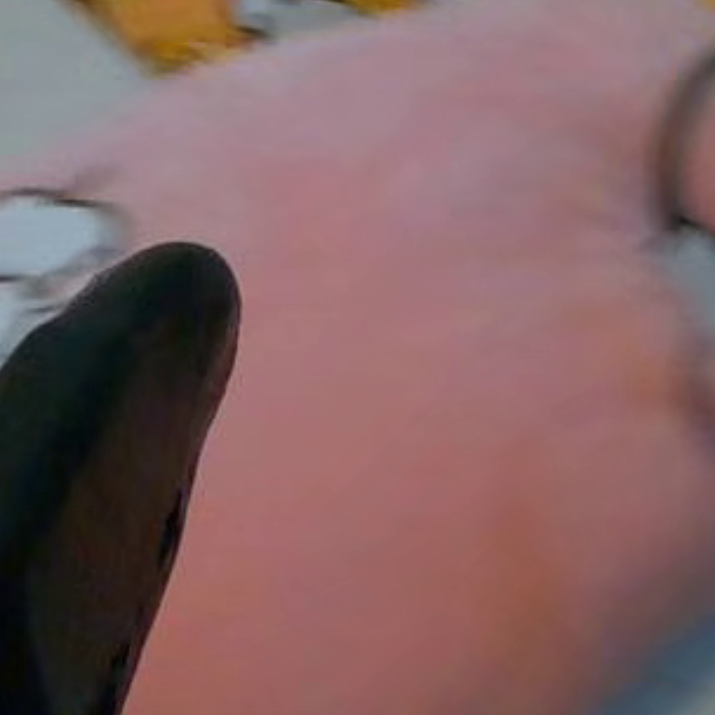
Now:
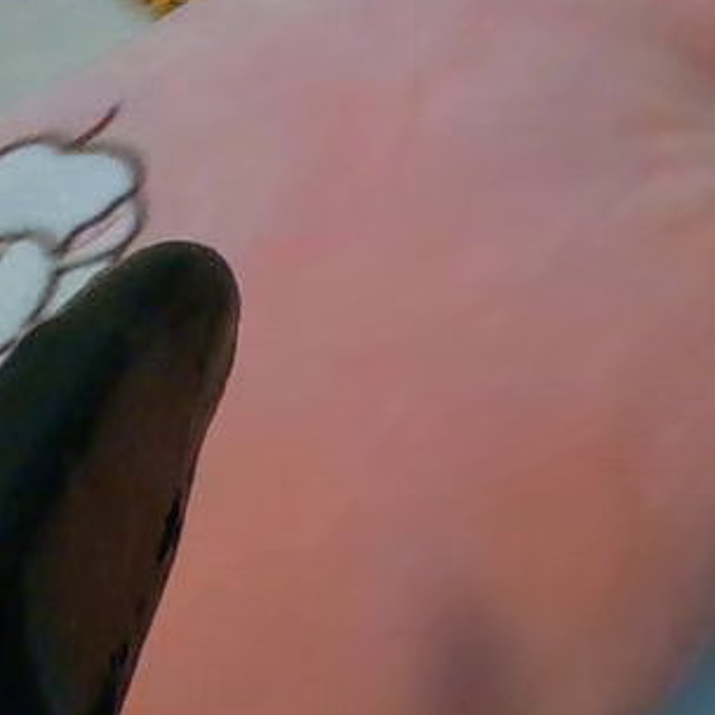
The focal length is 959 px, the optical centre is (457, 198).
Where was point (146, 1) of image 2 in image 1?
[146, 60]
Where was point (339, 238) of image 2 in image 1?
[292, 302]
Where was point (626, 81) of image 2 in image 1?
[565, 180]
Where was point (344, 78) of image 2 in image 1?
[312, 157]
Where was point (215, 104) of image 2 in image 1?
[193, 171]
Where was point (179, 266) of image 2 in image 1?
on the gripper
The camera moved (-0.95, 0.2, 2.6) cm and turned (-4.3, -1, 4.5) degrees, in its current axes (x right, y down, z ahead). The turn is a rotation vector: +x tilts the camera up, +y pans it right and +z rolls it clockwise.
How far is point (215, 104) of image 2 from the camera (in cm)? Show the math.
Same point in image 1: (193, 171)
Lens distortion: small
Without the rotation = (193, 171) rotated by (4.3, 1, -4.5) degrees = (206, 119)
Parallax in y = 119 - 104 = 15 px
Pixels from centre = 119 - 198 = -79 px
Depth = (focal length * move down - pixels from centre * move ahead) / parallax = (959 * 0.2 - (-79) * 2.6) / 15 = (191.8 - (-205.4)) / 15 = 397.2 / 15 = 26.5 cm
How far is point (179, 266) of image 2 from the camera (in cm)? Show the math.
Same point in image 1: it moves with the camera, so can't triangulate
Estimated depth ~ 9.3 cm
